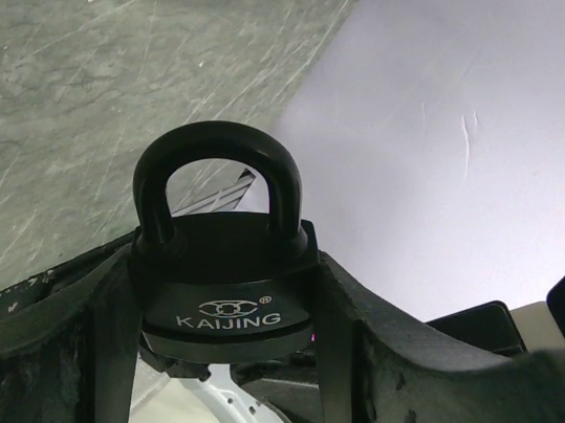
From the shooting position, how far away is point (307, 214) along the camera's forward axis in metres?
0.703

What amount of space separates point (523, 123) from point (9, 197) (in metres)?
0.544

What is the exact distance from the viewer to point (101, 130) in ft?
0.993

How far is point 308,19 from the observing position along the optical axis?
0.452 m

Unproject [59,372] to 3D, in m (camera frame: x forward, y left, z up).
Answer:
(0.072, 0.037, -0.026)

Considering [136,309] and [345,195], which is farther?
[345,195]

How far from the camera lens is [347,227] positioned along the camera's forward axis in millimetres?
682

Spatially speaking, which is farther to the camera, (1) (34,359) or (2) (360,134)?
(2) (360,134)

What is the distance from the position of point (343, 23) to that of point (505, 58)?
0.632ft

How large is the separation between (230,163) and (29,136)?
1.140 ft

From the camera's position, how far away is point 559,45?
51.6 cm

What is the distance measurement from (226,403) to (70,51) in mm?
359

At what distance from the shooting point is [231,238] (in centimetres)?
12.6

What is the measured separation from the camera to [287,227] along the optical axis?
12.0 centimetres

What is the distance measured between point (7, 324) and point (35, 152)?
216mm

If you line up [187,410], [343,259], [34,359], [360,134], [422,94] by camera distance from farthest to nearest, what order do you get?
[187,410] > [343,259] > [360,134] > [422,94] > [34,359]

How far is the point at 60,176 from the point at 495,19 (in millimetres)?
501

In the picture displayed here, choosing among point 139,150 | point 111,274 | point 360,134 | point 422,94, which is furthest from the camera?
point 360,134

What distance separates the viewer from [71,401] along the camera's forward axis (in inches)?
3.05

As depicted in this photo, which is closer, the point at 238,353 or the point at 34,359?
the point at 34,359

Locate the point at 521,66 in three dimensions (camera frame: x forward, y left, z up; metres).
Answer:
(0.536, -0.275, 0.168)

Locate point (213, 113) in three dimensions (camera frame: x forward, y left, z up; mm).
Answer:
(430, 67, 94)

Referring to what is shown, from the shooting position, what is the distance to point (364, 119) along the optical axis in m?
0.625
